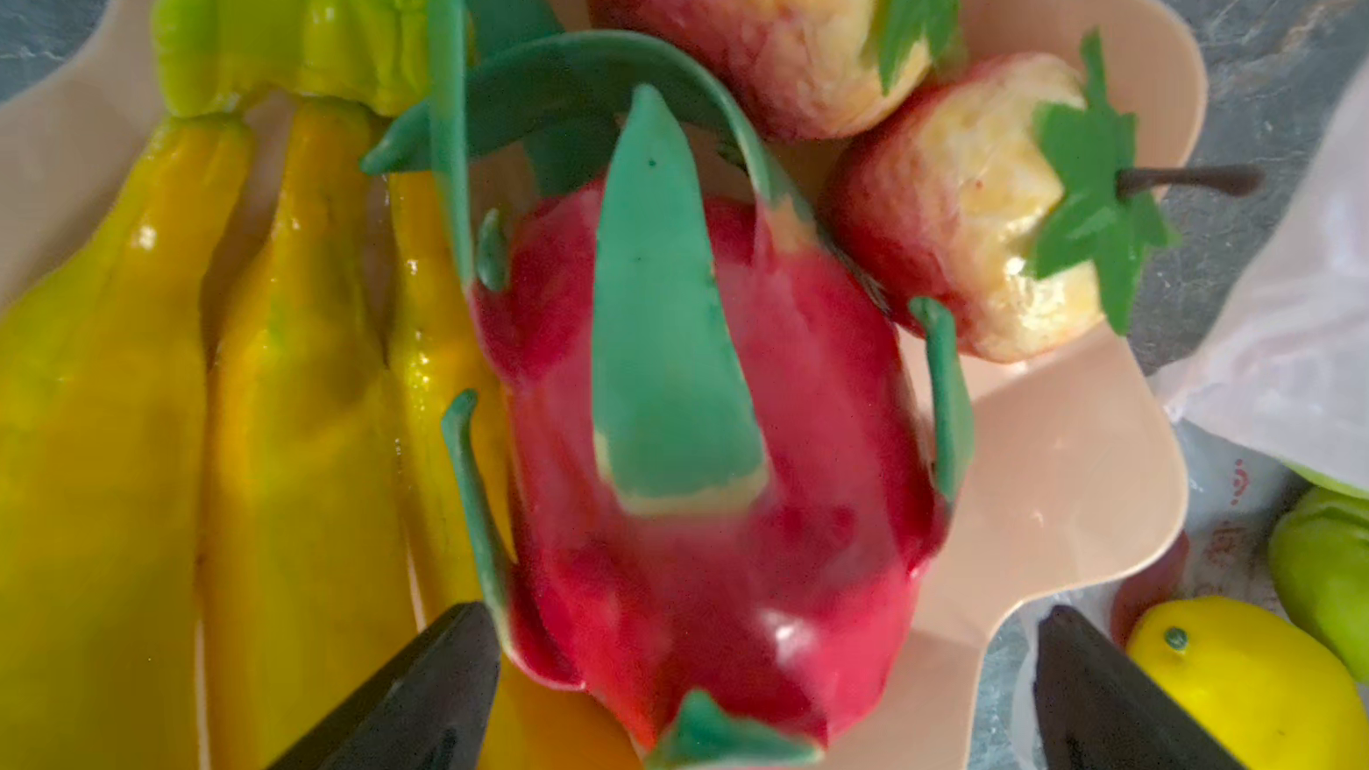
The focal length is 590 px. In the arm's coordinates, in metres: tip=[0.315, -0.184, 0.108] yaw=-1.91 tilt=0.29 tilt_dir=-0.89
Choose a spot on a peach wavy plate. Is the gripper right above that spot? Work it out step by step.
Peach wavy plate: pixel (1065, 471)
Going straight down, the gripper lands at: (705, 405)
Error right in the image ≈ 0.089 m
Error up in the image ≈ -0.002 m
Image right, in the arm's axes = (cos(yaw), sin(yaw)) = (cos(-1.91), sin(-1.91)) = (-0.333, -0.943)
Image up, in the arm's axes = (-sin(yaw), cos(yaw)) = (0.943, -0.333)
Move = error right · image right + error up · image up = 0.089 · (-0.333, -0.943) + (-0.002) · (0.943, -0.333) = (-0.032, -0.083) m
Target = tip + move = (0.315, -0.184) + (-0.032, -0.083) = (0.283, -0.267) m
Length of the move = √((-0.032)² + (-0.083)²) = 0.089 m
Lined up (within 0.02 m)? 0.089 ≥ 0.02, so no
